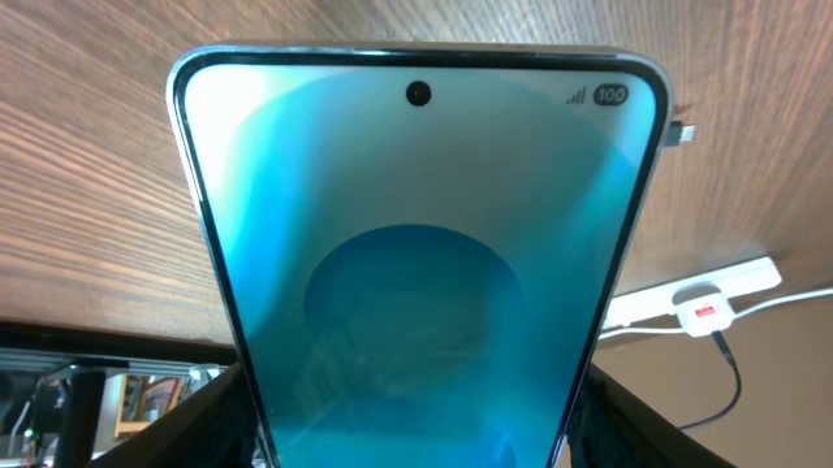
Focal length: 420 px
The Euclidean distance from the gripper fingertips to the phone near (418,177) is 5.2 cm.
